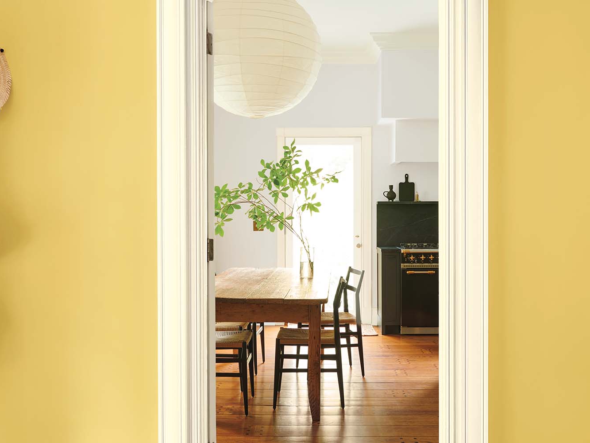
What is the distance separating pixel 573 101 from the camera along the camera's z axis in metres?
1.69

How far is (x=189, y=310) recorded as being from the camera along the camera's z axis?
1.72 m

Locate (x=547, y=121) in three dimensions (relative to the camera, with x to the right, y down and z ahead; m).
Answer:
(0.83, -0.33, 1.69)

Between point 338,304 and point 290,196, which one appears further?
point 290,196

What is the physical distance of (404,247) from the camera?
5205mm

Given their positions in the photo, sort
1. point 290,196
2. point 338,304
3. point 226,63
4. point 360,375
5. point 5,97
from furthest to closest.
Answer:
point 290,196 → point 360,375 → point 338,304 → point 226,63 → point 5,97

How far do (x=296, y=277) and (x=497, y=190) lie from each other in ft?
7.21

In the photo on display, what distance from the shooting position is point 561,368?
170 centimetres

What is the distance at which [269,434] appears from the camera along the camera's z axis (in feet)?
9.17

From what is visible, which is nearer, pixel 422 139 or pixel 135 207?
pixel 135 207

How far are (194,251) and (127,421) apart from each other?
23.8 inches

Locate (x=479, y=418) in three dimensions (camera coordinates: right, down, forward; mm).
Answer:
(607, 649, 1691)

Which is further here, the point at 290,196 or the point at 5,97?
the point at 290,196

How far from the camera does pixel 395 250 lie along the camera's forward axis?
199 inches

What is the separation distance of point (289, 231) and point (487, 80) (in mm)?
4032

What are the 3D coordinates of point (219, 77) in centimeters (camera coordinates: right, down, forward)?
(-37, -71, 256)

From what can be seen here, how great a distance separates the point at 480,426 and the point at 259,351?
3.01m

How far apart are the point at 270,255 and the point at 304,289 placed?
2.46 metres

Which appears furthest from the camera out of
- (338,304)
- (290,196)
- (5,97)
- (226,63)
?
(290,196)

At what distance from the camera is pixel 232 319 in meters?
2.93

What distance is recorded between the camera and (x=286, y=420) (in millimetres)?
2982

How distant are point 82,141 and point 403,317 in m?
3.87

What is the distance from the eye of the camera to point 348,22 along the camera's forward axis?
456 cm
